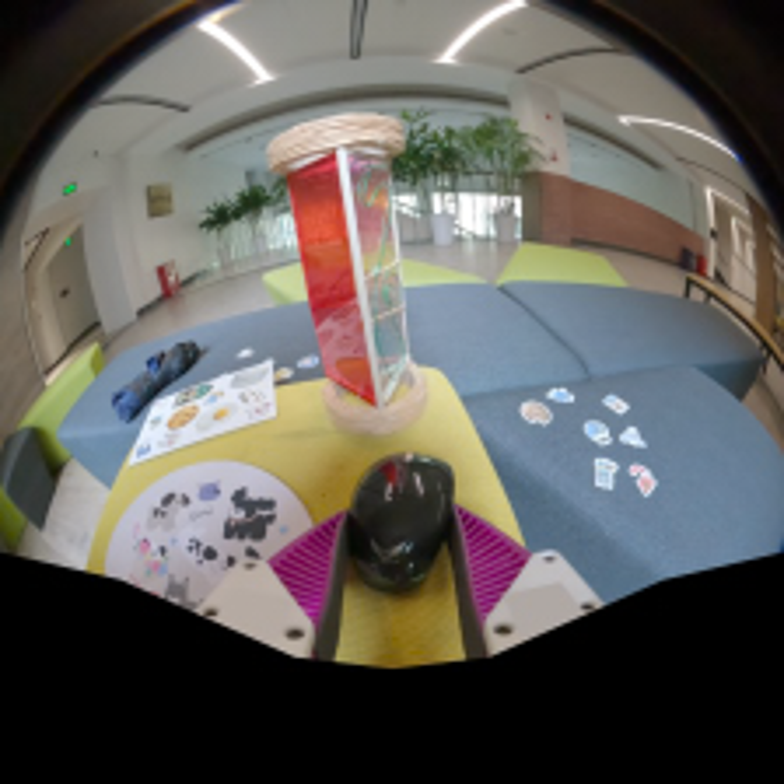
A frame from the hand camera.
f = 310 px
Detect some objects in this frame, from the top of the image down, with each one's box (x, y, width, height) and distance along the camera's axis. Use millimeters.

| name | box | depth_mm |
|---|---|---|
| green potted plant | [392, 108, 42, 134] | 3123 |
| green potted plant | [462, 116, 84, 126] | 2947 |
| green potted plant | [231, 186, 42, 70] | 4707 |
| green potted plant | [200, 200, 34, 66] | 4711 |
| green cushioned stool | [497, 242, 129, 45] | 985 |
| green cushioned stool | [262, 259, 224, 45] | 988 |
| rectangular white sticker sheet | [130, 360, 146, 106] | 341 |
| small paper sticker | [602, 396, 28, 17] | 325 |
| small paper sticker | [522, 399, 31, 28] | 340 |
| small paper sticker | [584, 420, 28, 28] | 294 |
| small paper sticker | [620, 427, 28, 21] | 275 |
| small paper sticker | [595, 458, 25, 32] | 249 |

